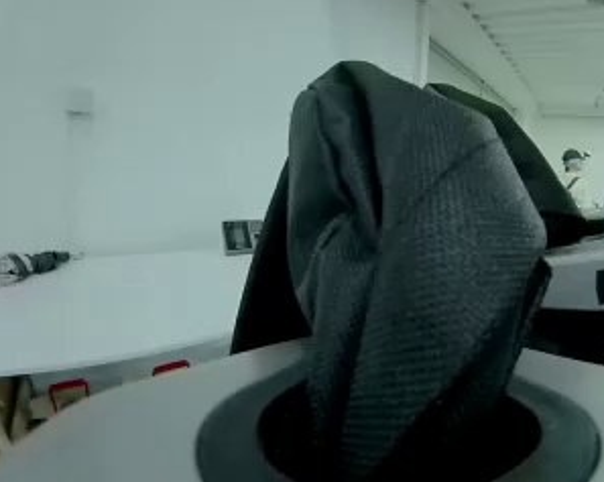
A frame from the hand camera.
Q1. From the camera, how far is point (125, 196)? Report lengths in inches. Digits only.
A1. 40.8

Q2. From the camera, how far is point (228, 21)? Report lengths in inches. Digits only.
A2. 42.3

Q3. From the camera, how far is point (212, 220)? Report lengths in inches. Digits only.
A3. 49.3

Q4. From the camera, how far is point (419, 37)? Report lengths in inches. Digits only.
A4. 73.5

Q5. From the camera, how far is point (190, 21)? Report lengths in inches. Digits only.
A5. 39.0

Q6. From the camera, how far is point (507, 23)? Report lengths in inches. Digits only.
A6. 79.5

